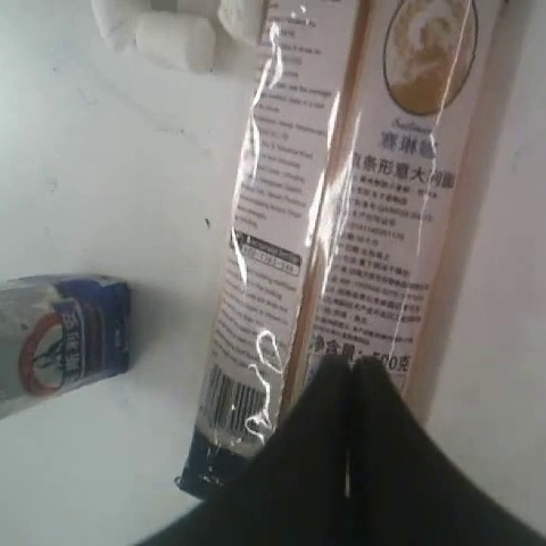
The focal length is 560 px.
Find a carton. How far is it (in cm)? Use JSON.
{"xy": [57, 342], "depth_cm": 23.8}
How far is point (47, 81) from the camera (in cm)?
28.8
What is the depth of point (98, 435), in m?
0.298
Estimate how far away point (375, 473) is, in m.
0.075
